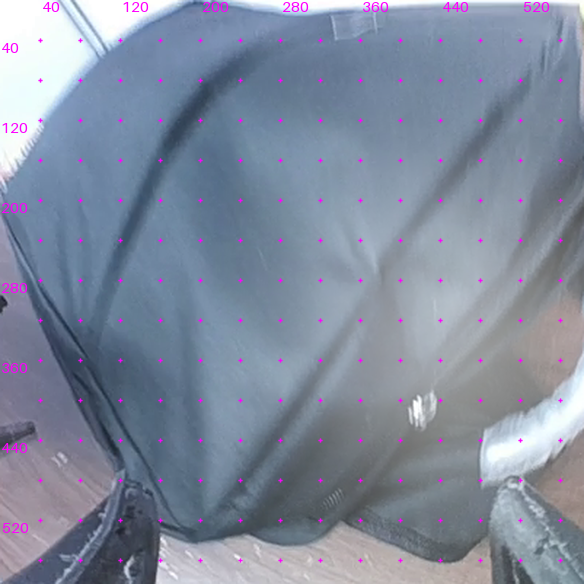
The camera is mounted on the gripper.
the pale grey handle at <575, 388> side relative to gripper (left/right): right
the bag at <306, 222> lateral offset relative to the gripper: 0.004 m to the left
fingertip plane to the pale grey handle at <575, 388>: 0.072 m
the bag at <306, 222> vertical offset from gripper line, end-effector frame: 0.027 m up
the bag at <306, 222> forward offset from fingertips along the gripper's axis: 0.094 m
